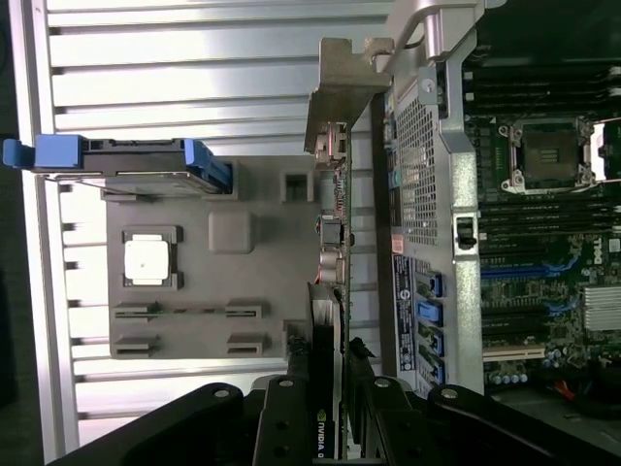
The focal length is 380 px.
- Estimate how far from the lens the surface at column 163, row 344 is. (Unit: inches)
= 15.6
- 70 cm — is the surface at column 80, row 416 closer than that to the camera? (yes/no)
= Yes
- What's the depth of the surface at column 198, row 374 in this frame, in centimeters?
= 40.5
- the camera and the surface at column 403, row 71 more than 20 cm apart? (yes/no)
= Yes
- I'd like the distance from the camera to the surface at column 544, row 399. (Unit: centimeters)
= 36.8
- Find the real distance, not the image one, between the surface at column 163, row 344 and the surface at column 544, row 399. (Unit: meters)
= 0.385
